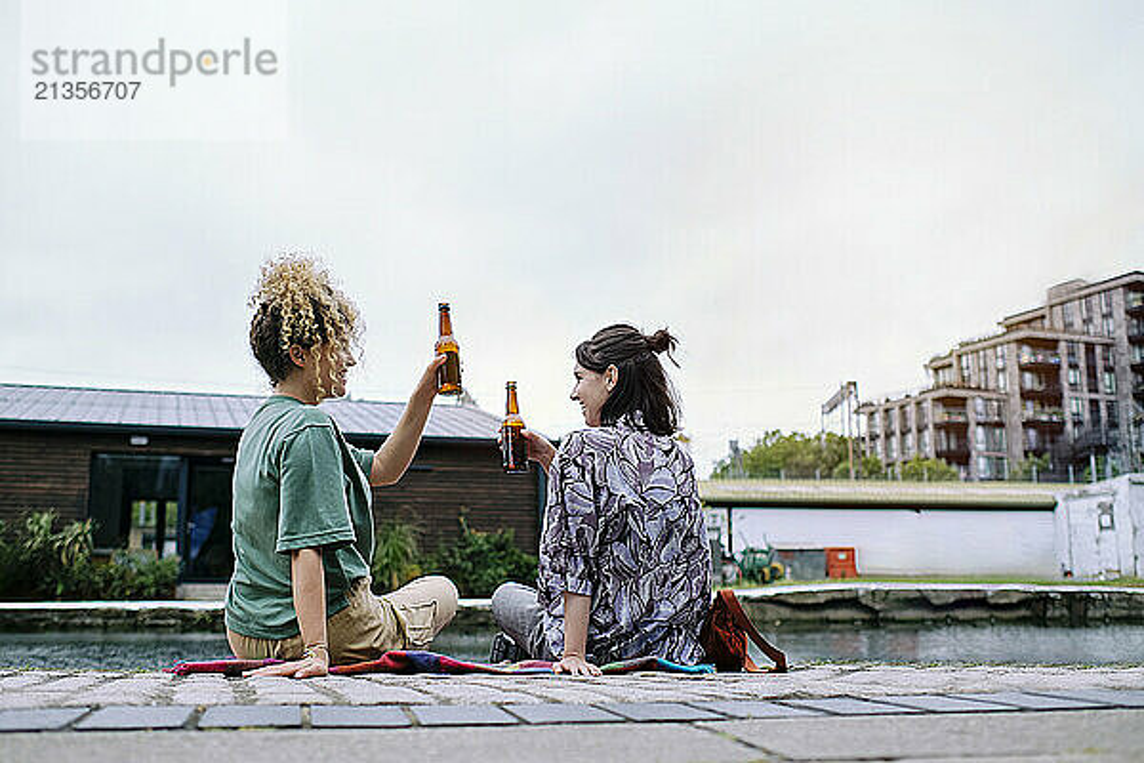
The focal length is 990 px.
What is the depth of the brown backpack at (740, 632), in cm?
314.5
